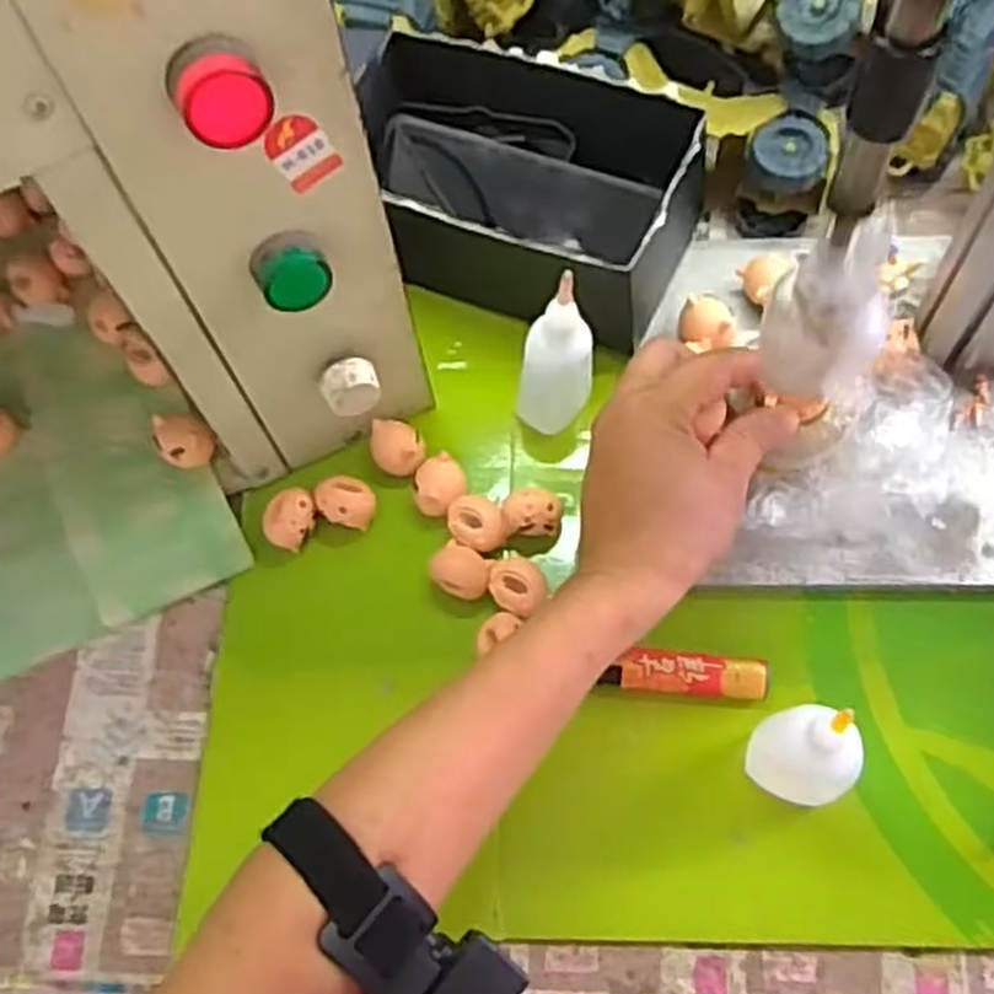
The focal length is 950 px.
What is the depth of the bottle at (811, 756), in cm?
40.4
